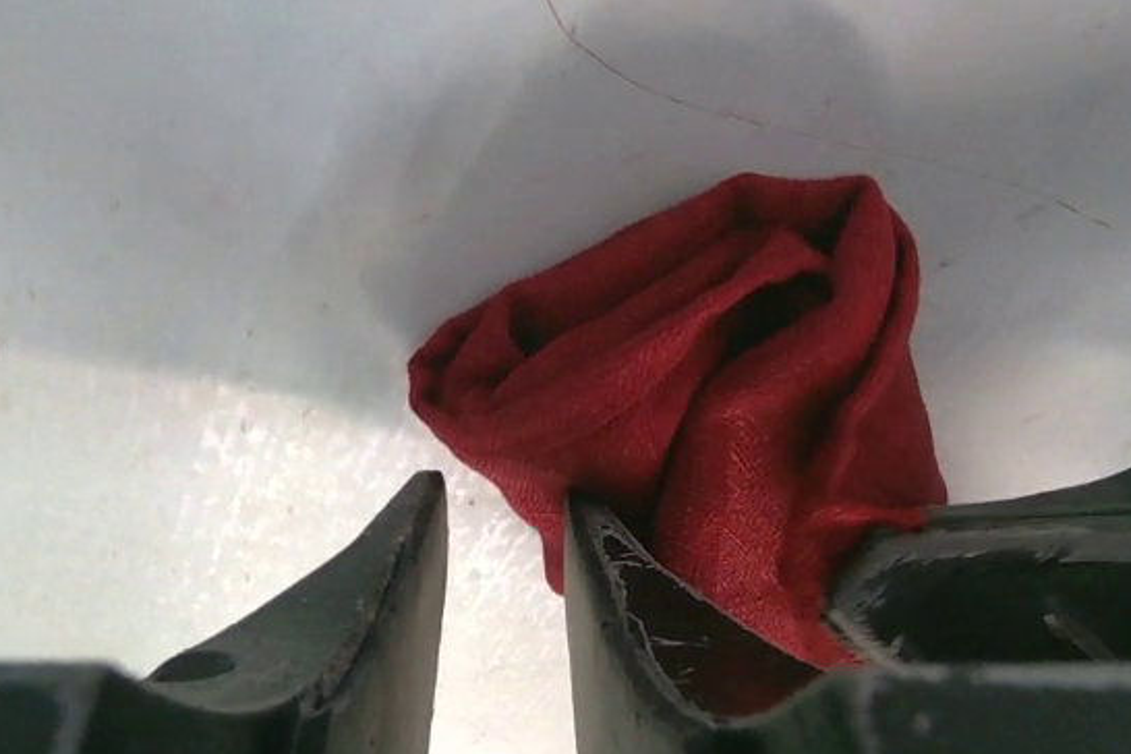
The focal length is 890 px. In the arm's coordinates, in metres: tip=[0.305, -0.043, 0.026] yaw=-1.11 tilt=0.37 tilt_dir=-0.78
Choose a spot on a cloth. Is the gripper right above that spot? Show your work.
Cloth: at (678, 378)
Going straight down, the gripper lands at: (500, 503)
Gap right in the picture ≈ 0.024 m
Gap up in the picture ≈ 0.030 m
Picture right, in the arm's axes = (cos(yaw), sin(yaw)) = (cos(-1.11), sin(-1.11)) = (0.445, -0.896)
Picture up, in the arm's axes = (-sin(yaw), cos(yaw)) = (0.896, 0.445)
Move = gap right * picture right + gap up * picture up = 0.024 * (0.445, -0.896) + 0.030 * (0.896, 0.445) = (0.038, -0.008) m
Target = tip + move = (0.305, -0.043) + (0.038, -0.008) = (0.343, -0.051) m
Length of the move = sqrt(0.038^2 + (-0.008)^2) = 0.039 m
Lined up (within 0.02 m)? 0.039 >= 0.02, so no
